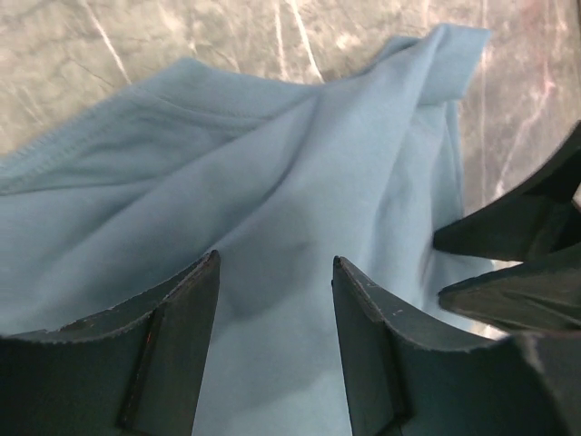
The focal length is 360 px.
Is the spot at pixel (146, 295) nearer the camera than the spot at pixel (247, 359), or is it the reverse?
The spot at pixel (146, 295).
Is the spot at pixel (244, 102) nearer the camera than the spot at pixel (349, 299), or is it the reverse?
The spot at pixel (349, 299).
Is the spot at pixel (143, 45) nearer the camera than the spot at pixel (282, 76), or is it the reverse?
The spot at pixel (143, 45).
How far is the spot at pixel (282, 76) from the spot at pixel (349, 299), in centimeters?
13.2 cm.
camera to the spot at pixel (155, 333) distance pls
(in centimeters)
8.1 cm.
Can you estimate how far the spot at pixel (244, 102) is from the spot at pixel (146, 295), in centimeters?
11.2 cm.
Next, the distance between the spot at pixel (155, 333) and the spot at pixel (247, 359). (in centimeters)
9.5 cm.
